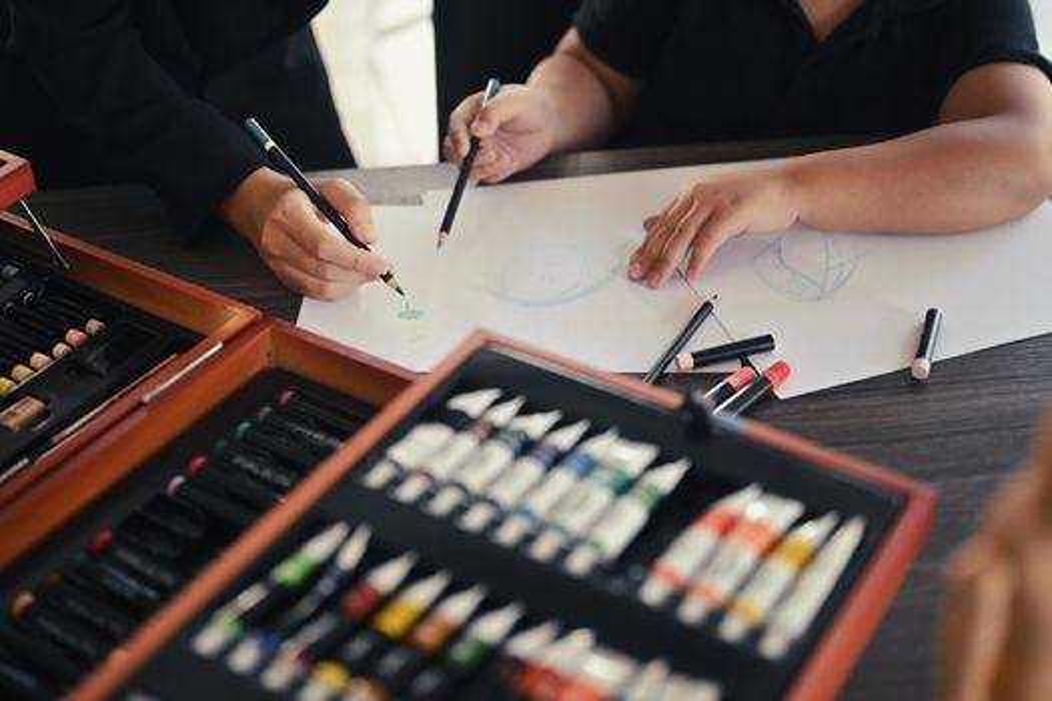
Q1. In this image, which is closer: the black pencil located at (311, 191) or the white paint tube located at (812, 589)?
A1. The white paint tube

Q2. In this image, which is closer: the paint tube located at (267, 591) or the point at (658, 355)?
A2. The paint tube located at (267, 591)

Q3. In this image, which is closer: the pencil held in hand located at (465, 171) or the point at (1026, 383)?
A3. The point at (1026, 383)

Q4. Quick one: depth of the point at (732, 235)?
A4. 134.3 centimetres

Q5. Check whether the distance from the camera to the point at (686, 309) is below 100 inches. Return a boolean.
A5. True

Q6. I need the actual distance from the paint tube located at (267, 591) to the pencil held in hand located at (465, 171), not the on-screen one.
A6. 58.5 centimetres

